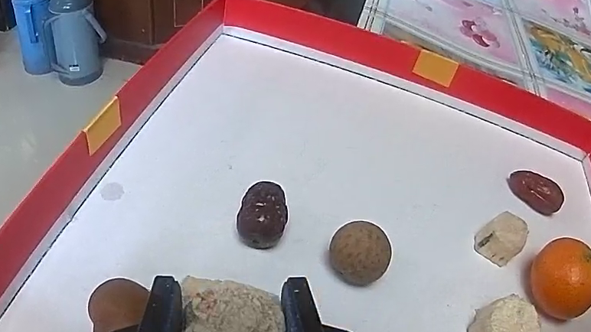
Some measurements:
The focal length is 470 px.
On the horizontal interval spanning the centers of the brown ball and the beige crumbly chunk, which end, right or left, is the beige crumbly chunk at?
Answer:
left
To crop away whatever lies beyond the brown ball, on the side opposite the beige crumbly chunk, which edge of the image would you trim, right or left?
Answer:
right
